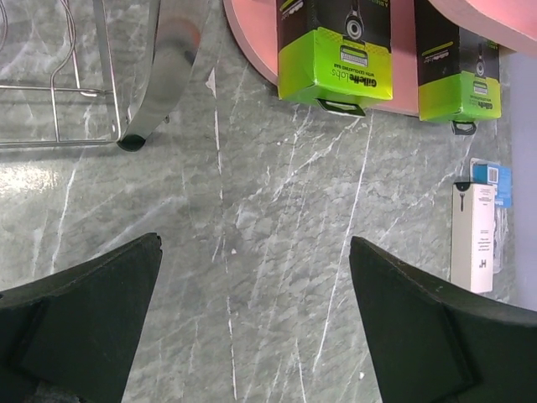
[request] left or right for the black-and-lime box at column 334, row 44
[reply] That's right.
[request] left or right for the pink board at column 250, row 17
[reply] That's left.
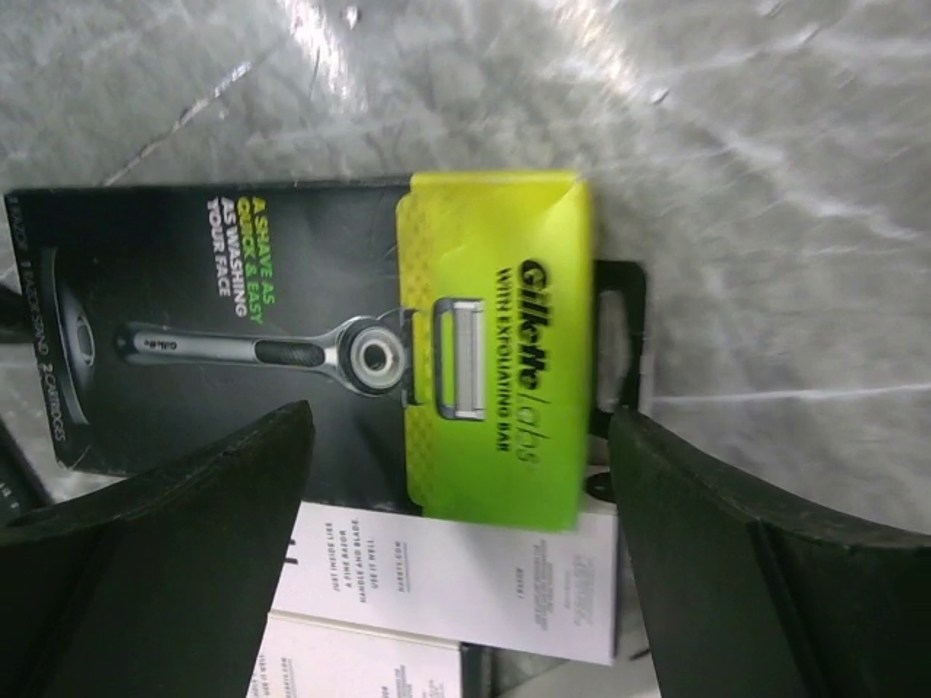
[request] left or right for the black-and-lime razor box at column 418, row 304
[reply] That's left.
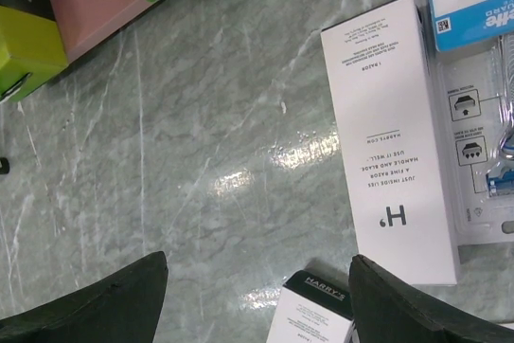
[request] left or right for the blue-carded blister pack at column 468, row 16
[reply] That's right.
